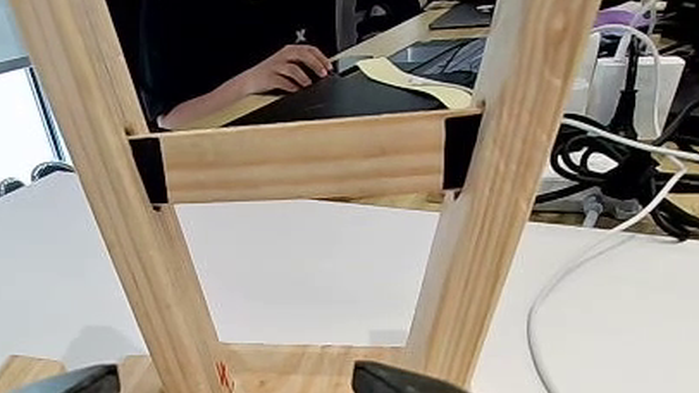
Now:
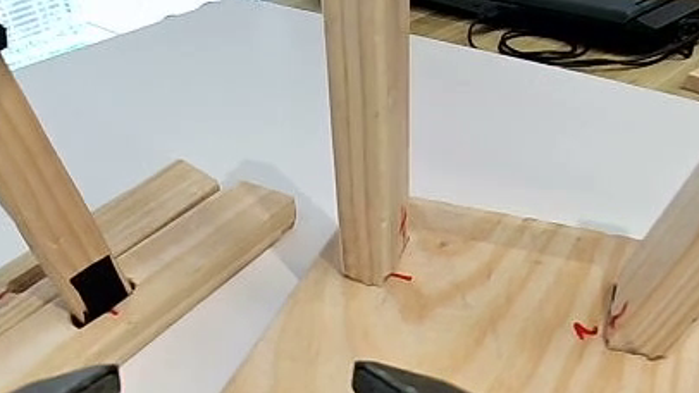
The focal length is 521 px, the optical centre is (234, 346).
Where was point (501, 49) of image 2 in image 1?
hidden
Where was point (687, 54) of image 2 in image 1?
hidden
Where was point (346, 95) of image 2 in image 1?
[140, 293]
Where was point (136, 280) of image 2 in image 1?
out of view
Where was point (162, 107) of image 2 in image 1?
out of view
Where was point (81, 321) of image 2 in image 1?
out of view
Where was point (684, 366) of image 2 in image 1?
out of view
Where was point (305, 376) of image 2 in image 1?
out of view
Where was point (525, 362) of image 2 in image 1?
out of view
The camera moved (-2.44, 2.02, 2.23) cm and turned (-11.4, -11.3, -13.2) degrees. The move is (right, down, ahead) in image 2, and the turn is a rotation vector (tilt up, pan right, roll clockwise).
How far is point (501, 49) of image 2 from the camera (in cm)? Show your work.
Same point in image 1: hidden, so can't triangulate
Estimated depth ~ 44.1 cm
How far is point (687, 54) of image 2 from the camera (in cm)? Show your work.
Same point in image 1: hidden, so can't triangulate
Estimated depth ~ 41.1 cm
